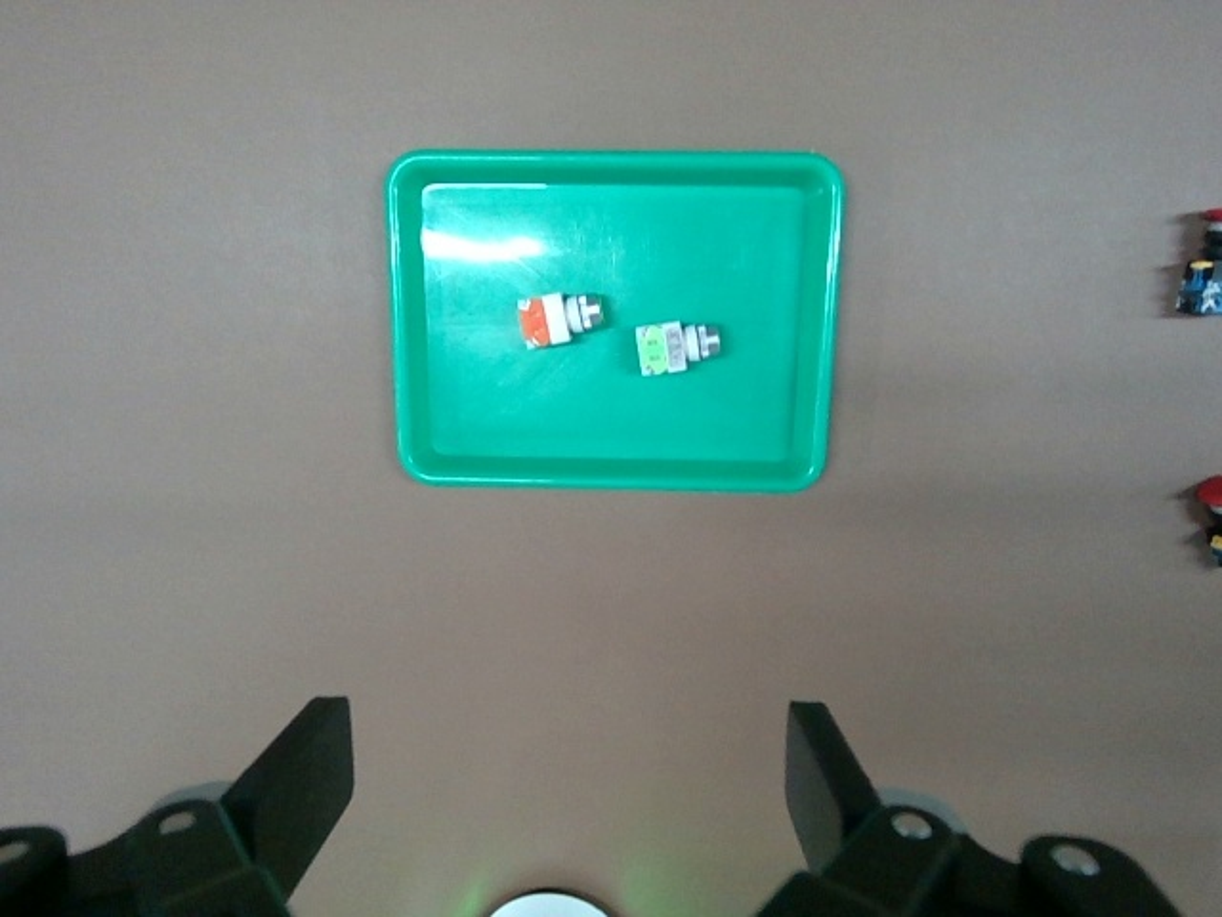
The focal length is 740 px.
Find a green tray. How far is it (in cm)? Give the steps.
Pixel: (722, 239)
Endpoints: (393, 318), (834, 322)
Size in the image = √((834 - 393)² + (322 - 318)²) = 441 px
Real size ≈ 33.4 cm
Distance from the camera = focal length × real size / size in the image = 740 × 33.4 / 441 = 56.0 cm
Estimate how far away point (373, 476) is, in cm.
61.5
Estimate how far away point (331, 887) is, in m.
0.708
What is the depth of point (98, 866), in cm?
10.3
